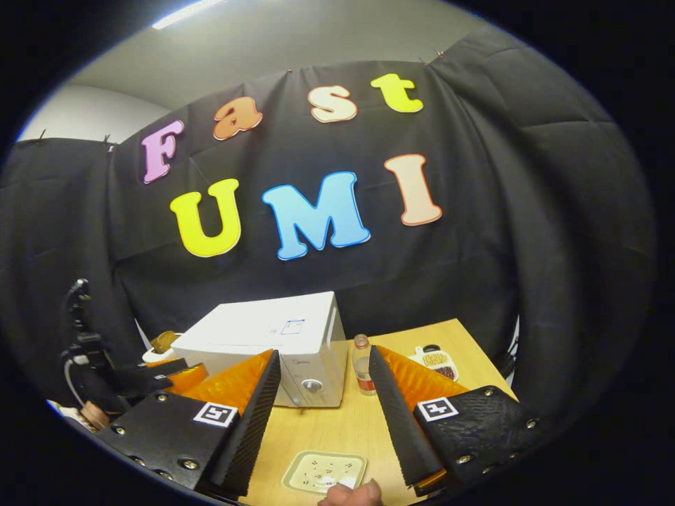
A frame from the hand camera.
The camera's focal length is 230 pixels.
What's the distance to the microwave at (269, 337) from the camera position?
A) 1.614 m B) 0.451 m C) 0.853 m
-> B) 0.451 m
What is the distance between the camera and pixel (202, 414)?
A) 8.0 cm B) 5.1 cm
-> B) 5.1 cm
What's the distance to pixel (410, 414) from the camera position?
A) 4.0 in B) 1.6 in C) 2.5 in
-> C) 2.5 in
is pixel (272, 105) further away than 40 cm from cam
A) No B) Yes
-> B) Yes
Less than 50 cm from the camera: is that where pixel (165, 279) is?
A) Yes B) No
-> B) No
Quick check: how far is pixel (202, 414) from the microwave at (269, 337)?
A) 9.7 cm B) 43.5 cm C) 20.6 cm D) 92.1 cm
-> B) 43.5 cm
